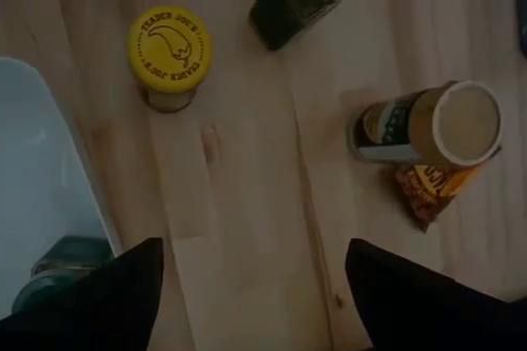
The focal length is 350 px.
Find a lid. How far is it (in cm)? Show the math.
Position in the image: (169, 40)
Edge pixels: (129, 50), (210, 50)
Apparent size = 210 - 129 = 81 px
Actual size ~ 4.5 cm
Distance from the camera = focal length * actual size / apparent size = 350 * 4.5 / 81 = 19.4 cm
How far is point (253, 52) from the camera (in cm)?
31.1
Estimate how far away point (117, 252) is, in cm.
25.4
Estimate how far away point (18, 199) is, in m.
0.285
